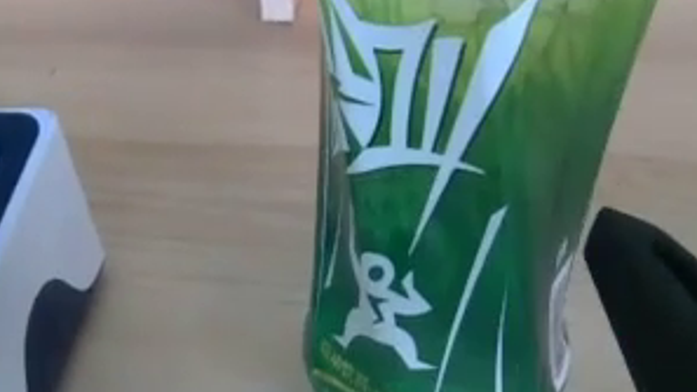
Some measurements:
what is distance of point (606, 257) to the camera
(1) 380 mm
(2) 674 mm
(3) 121 mm
(4) 214 mm
Answer: 3
How far from the camera would you say point (670, 34) is?
(1) 407 mm
(2) 736 mm
(3) 1332 mm
Answer: 1
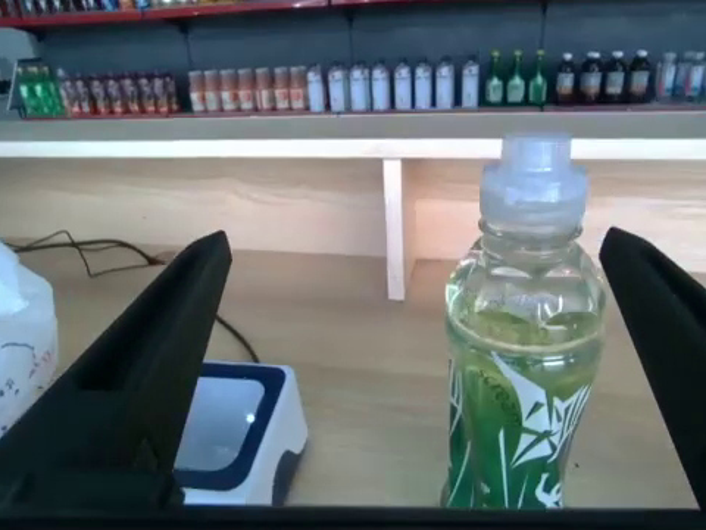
what is distance of point (390, 74) to the camera
(1) 1139 mm
(2) 1980 mm
Answer: 2
How far from the camera would you say point (78, 183) is?
(1) 411 mm
(2) 244 mm
(3) 692 mm
(4) 145 mm
Answer: 3
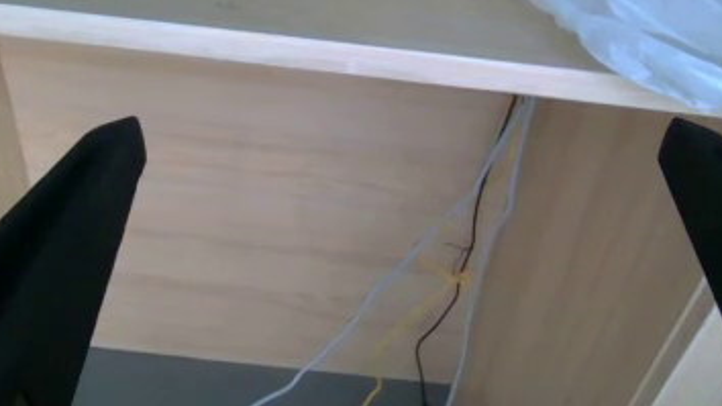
what is distance of point (276, 123) to the camera
(1) 496 mm
(2) 262 mm
(3) 138 mm
(4) 938 mm
Answer: 4
How far from the camera would you say point (380, 292) is?
(1) 464 mm
(2) 722 mm
(3) 1122 mm
Answer: 3
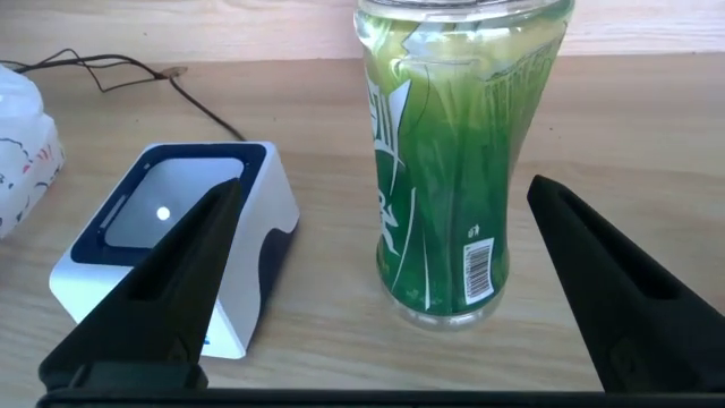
what is distance of point (637, 78) to the camera
(1) 378 mm
(2) 170 mm
(3) 564 mm
(4) 254 mm
Answer: 1
How far from the camera would you say point (410, 359) is?
(1) 187 mm
(2) 337 mm
(3) 104 mm
Answer: 1
